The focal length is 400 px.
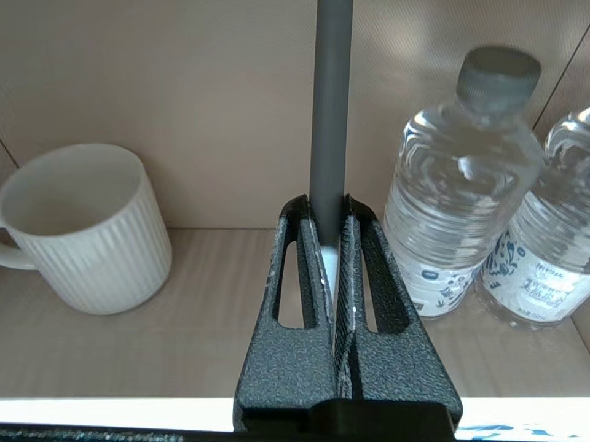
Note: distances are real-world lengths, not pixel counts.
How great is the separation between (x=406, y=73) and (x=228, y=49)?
118 mm

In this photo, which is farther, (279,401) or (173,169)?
(173,169)

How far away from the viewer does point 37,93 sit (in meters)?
0.29

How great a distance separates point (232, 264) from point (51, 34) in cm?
21.3

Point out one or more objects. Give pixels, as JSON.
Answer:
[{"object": "ribbed white mug", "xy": [82, 228]}]

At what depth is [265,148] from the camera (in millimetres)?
321

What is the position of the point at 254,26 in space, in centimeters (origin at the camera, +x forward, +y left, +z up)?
(25.3, 2.6, 12.4)

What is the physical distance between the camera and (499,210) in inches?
8.13

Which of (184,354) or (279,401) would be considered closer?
(279,401)

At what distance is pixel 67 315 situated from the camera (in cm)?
32.1

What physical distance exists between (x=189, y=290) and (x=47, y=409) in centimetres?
12.6

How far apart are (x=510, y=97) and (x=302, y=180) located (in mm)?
189

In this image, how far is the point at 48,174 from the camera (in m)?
0.31

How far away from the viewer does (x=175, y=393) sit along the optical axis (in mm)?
272

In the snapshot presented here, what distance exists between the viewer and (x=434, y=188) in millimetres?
207

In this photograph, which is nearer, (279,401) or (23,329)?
(279,401)

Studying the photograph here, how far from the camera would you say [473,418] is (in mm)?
252

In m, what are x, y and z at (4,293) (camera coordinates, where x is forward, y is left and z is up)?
(0.336, 0.250, -0.063)
